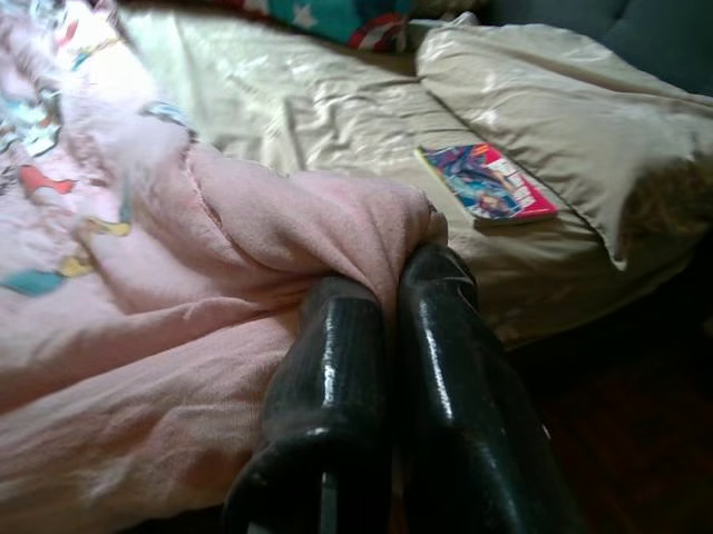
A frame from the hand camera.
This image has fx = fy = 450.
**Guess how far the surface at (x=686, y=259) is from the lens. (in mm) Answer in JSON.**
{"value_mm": 812}

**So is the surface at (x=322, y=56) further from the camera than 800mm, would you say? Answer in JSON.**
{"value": true}

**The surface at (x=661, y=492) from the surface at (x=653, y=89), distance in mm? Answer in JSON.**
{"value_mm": 803}

